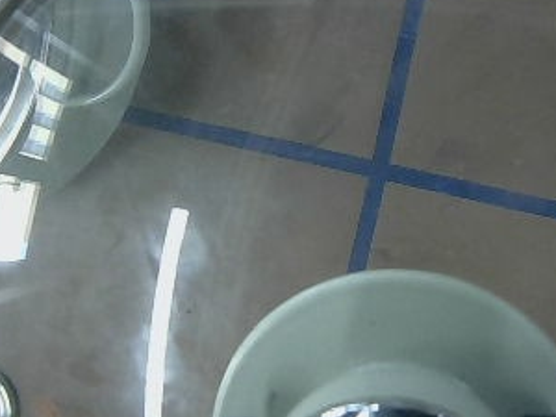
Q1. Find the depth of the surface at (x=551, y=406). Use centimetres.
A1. 15.2

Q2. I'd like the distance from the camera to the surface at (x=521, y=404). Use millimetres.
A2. 152

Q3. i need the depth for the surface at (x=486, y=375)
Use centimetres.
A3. 15.3

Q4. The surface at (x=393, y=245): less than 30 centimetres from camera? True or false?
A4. false

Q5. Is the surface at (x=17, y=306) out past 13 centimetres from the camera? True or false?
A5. true

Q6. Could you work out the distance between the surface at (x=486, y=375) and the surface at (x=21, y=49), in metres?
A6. 0.127

